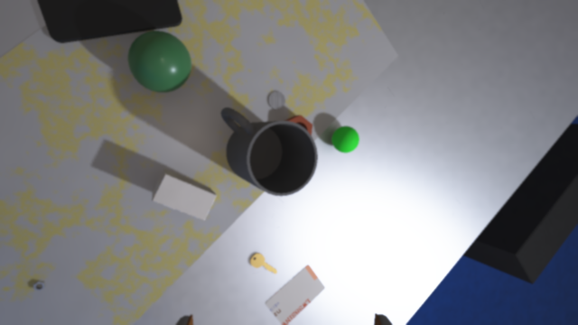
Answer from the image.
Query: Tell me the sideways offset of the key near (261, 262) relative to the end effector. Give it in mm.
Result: 33 millimeters to the left
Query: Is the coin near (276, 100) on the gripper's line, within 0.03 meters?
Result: no
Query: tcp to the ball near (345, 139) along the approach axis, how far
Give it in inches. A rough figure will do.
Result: ~14 inches
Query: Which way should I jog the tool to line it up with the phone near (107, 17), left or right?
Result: left
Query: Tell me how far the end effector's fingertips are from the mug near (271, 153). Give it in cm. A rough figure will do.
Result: ~35 centimeters
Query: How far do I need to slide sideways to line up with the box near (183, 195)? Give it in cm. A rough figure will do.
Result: 11 centimeters to the left
